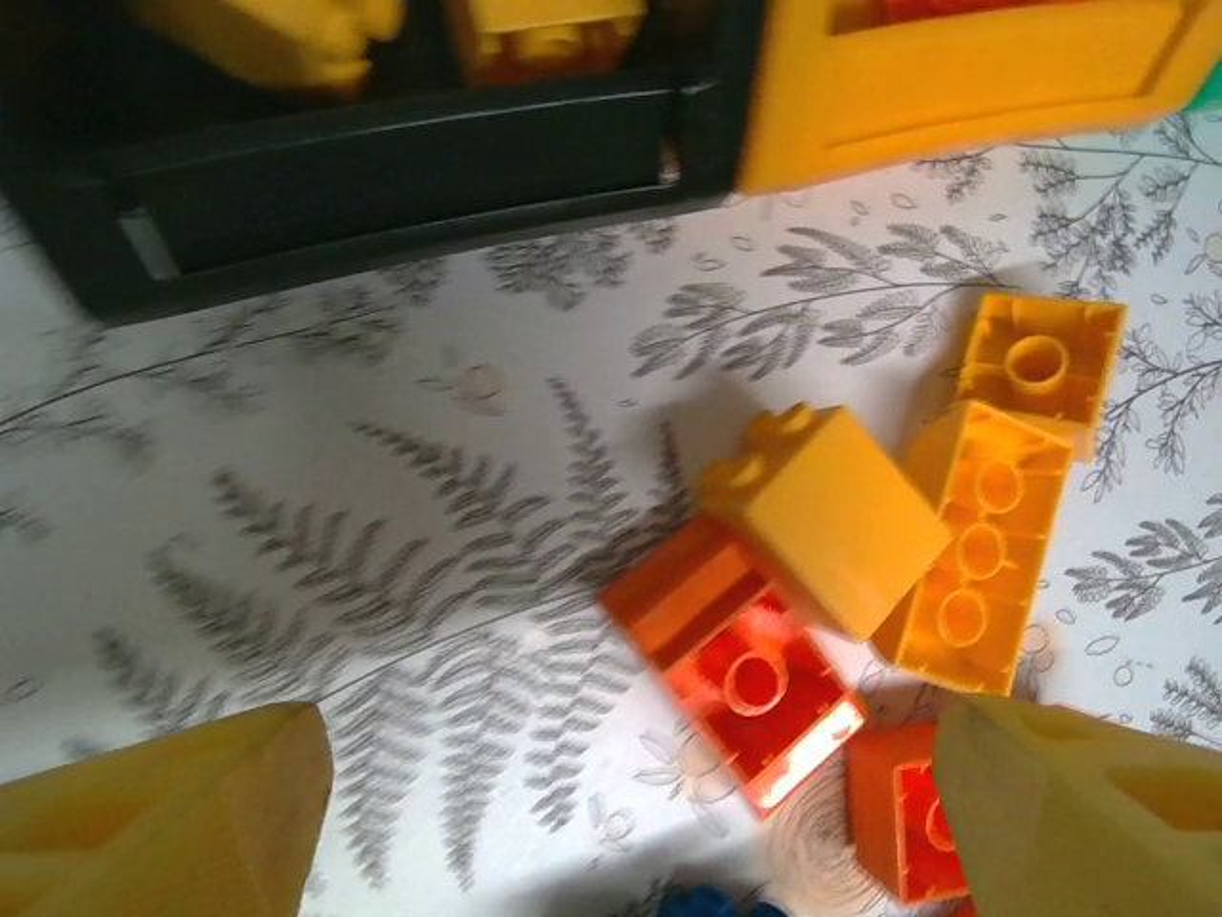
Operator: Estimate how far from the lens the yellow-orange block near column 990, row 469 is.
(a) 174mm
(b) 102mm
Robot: a
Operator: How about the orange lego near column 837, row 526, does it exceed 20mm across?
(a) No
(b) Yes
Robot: b
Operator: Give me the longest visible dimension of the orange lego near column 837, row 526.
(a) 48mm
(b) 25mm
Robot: a
